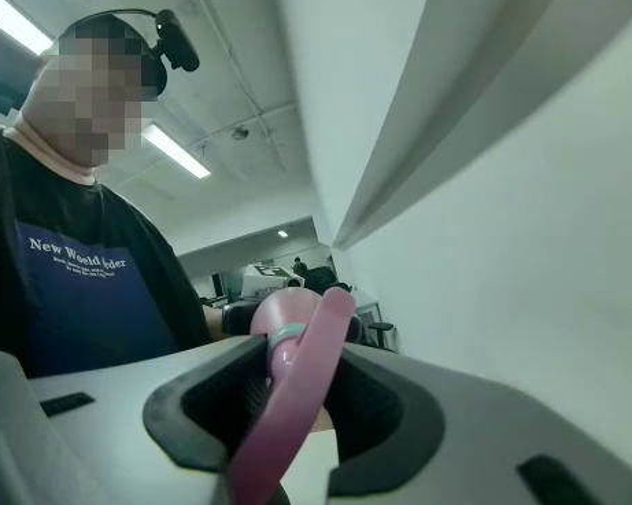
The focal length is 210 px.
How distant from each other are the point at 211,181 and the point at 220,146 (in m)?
1.32

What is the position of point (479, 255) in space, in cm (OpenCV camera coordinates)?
(43.7, 1.3, 48.6)

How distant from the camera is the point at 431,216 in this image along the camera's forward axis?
0.68 metres

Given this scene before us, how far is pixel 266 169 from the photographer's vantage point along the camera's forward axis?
11.794 feet

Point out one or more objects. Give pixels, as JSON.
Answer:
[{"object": "collar", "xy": [285, 336]}, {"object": "pink trigger", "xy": [289, 404]}]

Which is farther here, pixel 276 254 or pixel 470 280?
pixel 276 254

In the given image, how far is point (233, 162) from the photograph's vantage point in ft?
10.04

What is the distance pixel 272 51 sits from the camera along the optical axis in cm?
140.5

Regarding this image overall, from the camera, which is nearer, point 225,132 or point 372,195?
point 372,195

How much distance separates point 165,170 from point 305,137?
2.50 meters

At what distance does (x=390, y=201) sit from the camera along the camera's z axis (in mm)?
999

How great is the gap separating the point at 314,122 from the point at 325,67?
29.51 inches

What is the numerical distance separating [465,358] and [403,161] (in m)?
0.74

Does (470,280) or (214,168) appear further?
(214,168)

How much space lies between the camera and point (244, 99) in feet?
6.74

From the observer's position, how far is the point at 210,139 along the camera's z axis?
235.5 cm

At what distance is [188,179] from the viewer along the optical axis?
3.34 metres

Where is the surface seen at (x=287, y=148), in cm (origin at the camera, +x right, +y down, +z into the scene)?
(-43.5, -164.4, 303.2)
